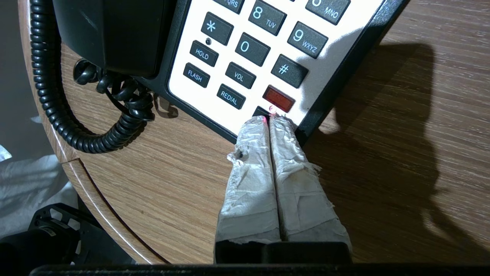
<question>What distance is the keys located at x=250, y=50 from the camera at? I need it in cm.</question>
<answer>10.8cm</answer>
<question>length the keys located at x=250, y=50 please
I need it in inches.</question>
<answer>0.5in</answer>
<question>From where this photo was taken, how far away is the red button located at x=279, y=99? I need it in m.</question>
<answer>0.113m</answer>
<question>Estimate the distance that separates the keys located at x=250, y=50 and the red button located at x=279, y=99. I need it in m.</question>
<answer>0.025m</answer>
